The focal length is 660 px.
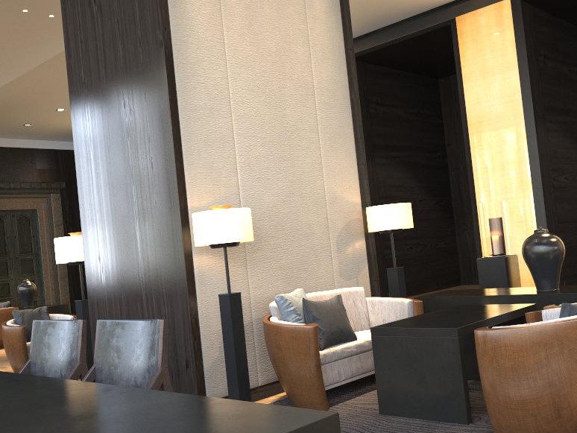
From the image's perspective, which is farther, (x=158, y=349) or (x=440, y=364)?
(x=440, y=364)

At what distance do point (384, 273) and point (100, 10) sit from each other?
7461mm

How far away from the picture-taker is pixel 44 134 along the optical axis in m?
15.7

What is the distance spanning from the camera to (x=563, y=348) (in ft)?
9.79

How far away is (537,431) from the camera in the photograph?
3.08 meters

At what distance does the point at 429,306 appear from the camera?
18.1 feet

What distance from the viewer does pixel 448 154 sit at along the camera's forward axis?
43.2 ft

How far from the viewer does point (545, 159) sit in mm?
9215

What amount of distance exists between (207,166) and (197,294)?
883 mm

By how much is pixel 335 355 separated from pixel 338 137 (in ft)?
6.73

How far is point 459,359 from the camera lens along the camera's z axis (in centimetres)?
355

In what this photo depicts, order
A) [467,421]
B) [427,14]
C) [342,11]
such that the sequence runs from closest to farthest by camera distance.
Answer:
[467,421], [342,11], [427,14]

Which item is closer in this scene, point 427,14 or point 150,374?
point 150,374

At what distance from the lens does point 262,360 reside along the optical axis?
4.72 metres

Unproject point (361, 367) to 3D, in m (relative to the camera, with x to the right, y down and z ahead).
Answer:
(0.50, 1.04, 4.53)

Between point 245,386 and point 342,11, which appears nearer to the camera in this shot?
point 245,386

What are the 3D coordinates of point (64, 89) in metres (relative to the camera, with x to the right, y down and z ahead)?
(-4.11, -2.33, 12.06)

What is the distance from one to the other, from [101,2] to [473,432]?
12.6ft

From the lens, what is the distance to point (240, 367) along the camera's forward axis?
13.4 feet

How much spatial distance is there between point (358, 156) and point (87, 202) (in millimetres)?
2331

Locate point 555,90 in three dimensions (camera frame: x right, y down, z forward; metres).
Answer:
(3.91, -1.84, 9.78)

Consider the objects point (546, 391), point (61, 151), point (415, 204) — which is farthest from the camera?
point (61, 151)

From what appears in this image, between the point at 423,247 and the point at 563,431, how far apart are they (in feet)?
30.3
